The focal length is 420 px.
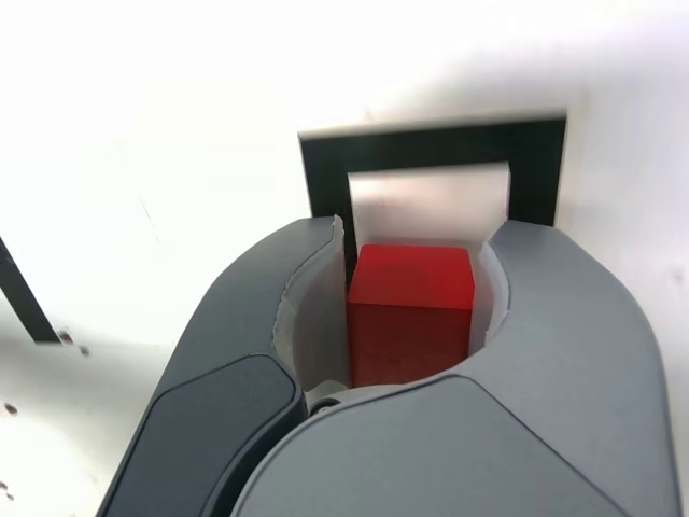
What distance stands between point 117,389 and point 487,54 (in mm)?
271

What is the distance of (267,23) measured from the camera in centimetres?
14.7

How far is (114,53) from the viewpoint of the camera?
6.36 inches

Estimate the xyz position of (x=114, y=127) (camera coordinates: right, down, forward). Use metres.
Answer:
(-0.096, -0.056, 0.177)

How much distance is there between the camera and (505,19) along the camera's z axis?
0.441 ft

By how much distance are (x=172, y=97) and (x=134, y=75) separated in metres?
0.017

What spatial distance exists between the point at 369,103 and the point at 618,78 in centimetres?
8.2

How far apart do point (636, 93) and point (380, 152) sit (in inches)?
3.44

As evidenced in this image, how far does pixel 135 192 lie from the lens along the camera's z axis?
0.624ft

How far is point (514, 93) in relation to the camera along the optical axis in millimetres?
144

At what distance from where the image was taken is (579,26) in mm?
132

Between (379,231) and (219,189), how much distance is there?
72 mm

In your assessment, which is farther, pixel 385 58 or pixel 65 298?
pixel 65 298

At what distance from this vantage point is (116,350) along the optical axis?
0.245m

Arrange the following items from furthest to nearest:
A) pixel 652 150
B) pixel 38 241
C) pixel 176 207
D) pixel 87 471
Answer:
pixel 87 471
pixel 38 241
pixel 176 207
pixel 652 150

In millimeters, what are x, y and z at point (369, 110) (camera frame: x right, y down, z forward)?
(11, -55, 155)

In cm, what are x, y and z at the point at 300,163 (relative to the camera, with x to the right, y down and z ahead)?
(-1.6, -3.9, 17.0)

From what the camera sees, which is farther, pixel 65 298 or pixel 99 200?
pixel 65 298

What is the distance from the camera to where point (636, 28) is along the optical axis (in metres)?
0.130

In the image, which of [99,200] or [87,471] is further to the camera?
[87,471]

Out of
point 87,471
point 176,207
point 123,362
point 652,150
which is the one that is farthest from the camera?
point 87,471

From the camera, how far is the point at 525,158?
0.154 metres

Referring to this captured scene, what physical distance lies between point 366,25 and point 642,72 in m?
0.091
